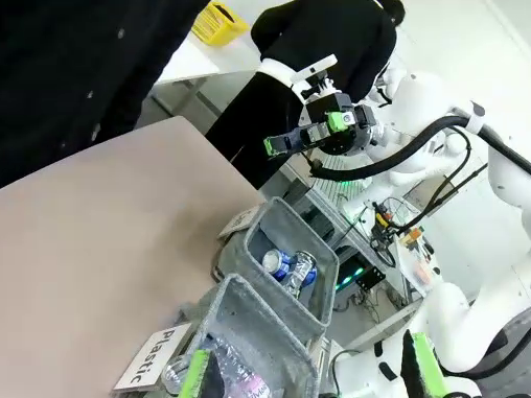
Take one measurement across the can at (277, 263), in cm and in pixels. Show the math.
Physical span ~ 5.8 cm
Edges: (266, 254), (288, 272)
Span in pixels = sqrt((288 - 266)**2 + (272 - 254)**2) = 28 px
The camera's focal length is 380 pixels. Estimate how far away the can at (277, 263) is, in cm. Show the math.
Distance = focal length * physical span / span in pixels = 380 * 5.8 / 28 = 78.7 cm
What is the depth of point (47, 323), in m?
0.37
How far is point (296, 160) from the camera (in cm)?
188.1
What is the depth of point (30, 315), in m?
0.36
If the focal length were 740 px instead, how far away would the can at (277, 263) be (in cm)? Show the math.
Distance = focal length * physical span / span in pixels = 740 * 5.8 / 28 = 153.3 cm
